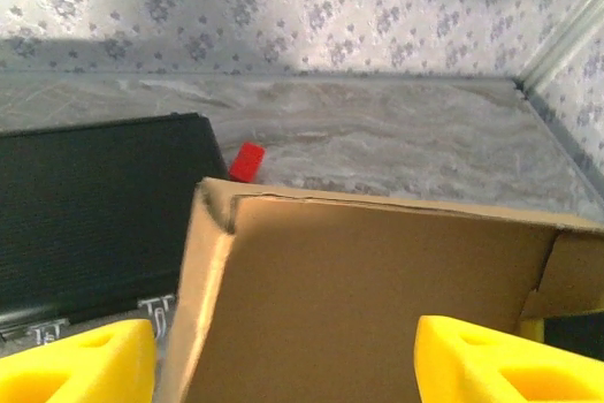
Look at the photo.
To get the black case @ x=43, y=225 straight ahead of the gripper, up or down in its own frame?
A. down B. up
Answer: A.
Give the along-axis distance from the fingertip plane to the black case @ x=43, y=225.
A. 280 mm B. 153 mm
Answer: A.
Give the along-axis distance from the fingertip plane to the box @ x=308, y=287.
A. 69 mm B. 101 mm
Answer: B.
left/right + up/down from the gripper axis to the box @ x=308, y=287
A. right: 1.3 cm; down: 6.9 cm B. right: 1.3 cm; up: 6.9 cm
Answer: A.
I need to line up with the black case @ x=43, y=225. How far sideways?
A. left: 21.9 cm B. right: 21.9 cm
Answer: A.
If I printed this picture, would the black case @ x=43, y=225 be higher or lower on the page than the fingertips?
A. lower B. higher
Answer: B.
